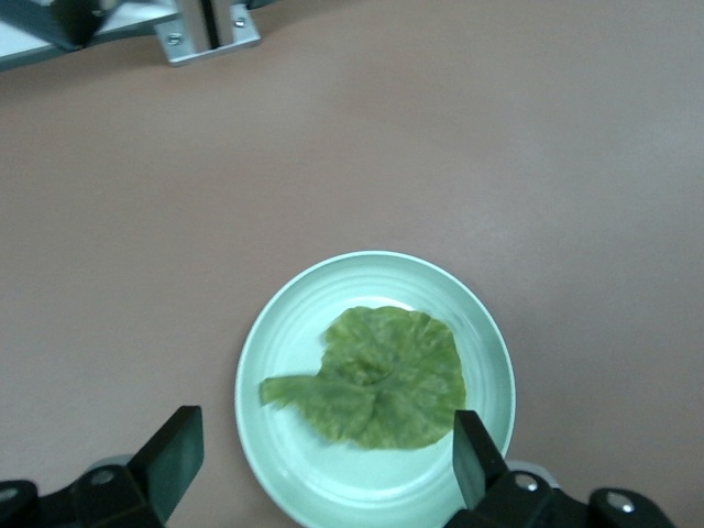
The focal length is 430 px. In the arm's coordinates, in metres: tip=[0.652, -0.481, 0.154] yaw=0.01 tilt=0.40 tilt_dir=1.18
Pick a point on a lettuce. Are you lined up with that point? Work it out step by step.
Lettuce: at (380, 378)
Spot straight below the gripper: (309, 413)
Error right in the image ≈ 0.051 m
Error up in the image ≈ 0.023 m
Image right, in the arm's axes = (cos(yaw), sin(yaw)) = (cos(0.01), sin(0.01)) = (1.000, 0.010)
Image up, in the arm's axes = (-sin(yaw), cos(yaw)) = (-0.010, 1.000)
Move = error right × image right + error up × image up = 0.051 × (1.000, 0.010) + 0.023 × (-0.010, 1.000) = (0.051, 0.024) m
Target = tip + move = (0.652, -0.481) + (0.051, 0.024) = (0.703, -0.457) m
Distance to move = √(0.051² + 0.024²) = 0.056 m
Lined up (within 0.02 m)? 0.056 ≥ 0.02, so no
